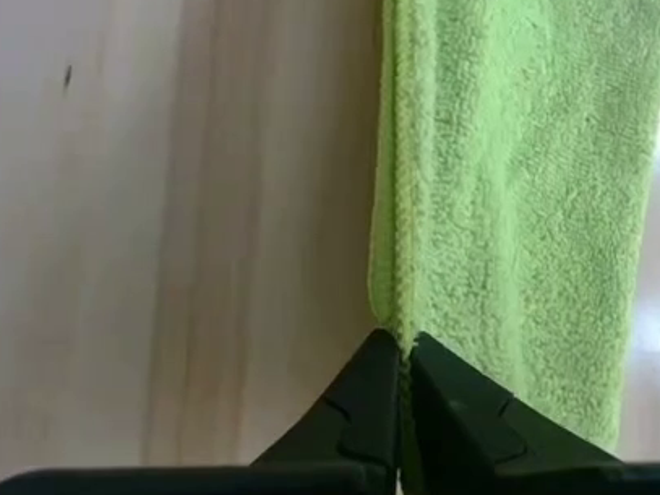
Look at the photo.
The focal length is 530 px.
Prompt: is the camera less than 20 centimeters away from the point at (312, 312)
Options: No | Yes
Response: Yes

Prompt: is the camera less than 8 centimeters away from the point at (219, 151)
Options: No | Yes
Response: No

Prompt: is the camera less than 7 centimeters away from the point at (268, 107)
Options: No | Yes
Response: No

